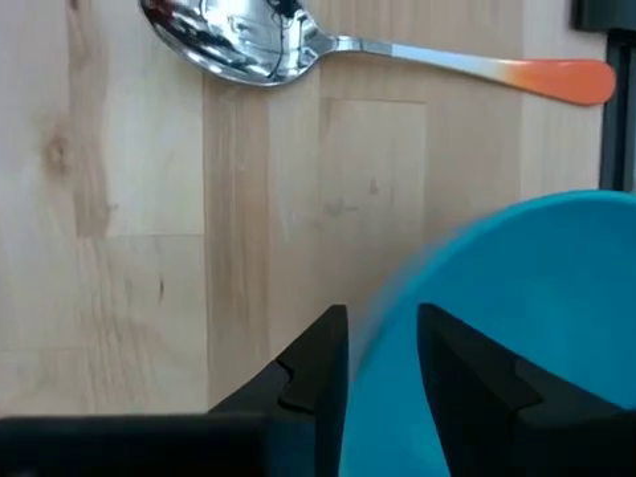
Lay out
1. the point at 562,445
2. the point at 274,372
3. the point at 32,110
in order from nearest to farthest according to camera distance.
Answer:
the point at 562,445
the point at 274,372
the point at 32,110

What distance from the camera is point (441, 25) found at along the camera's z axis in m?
0.182

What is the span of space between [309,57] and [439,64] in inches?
2.22

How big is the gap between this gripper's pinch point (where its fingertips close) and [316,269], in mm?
73

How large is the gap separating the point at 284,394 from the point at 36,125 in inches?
5.86

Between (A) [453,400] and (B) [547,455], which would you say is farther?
(A) [453,400]

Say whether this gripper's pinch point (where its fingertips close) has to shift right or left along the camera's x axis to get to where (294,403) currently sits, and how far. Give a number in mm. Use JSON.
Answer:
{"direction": "left", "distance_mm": 19}

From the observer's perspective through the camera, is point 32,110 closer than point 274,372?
No

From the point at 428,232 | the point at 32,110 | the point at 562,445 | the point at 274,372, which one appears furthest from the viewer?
the point at 428,232

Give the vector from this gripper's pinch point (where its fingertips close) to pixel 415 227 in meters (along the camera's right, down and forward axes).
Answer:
(0.027, -0.025, 0.077)

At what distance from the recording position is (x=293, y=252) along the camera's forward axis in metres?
0.177

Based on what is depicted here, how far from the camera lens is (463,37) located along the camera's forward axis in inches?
7.25

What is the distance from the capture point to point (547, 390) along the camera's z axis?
2.41 inches

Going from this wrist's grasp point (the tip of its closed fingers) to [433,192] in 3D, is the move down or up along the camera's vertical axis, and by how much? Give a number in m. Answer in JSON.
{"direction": "up", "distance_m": 0.040}

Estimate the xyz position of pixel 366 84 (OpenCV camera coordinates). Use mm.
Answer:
(20, -64, 178)

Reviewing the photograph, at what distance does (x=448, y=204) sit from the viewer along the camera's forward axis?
7.41 inches

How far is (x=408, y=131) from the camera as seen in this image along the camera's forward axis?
0.183 m

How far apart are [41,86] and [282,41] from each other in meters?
0.088

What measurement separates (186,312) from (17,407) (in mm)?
69

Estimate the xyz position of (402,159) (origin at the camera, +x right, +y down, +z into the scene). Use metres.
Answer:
(0.036, -0.034, 0.183)

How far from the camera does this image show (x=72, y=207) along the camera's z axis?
16.2cm

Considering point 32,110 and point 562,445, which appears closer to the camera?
point 562,445

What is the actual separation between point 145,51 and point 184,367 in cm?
12.2

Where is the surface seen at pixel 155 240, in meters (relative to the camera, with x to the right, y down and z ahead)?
(-0.062, 0.001, 0.168)

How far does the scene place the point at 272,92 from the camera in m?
0.172

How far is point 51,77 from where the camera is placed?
15.8 cm

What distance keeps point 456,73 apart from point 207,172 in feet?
0.375
